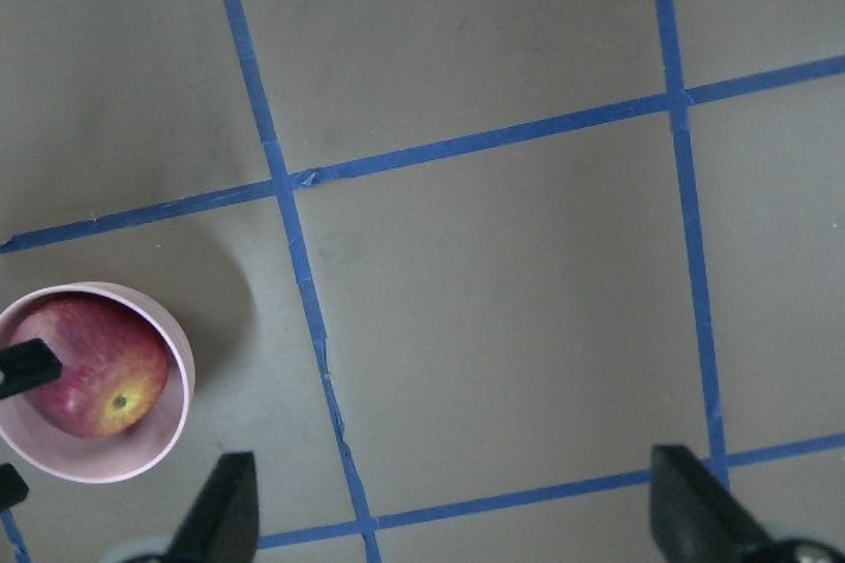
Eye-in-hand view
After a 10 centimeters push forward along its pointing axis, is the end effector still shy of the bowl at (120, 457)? yes
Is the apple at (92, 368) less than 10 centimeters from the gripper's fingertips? no
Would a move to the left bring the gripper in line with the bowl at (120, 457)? yes
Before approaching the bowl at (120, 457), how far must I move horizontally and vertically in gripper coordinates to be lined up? 17.9 centimeters left, 9.8 centimeters down
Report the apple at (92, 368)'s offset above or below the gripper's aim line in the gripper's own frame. 3.4 centimeters down
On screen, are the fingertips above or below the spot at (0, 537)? above
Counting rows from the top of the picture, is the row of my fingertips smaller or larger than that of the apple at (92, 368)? larger
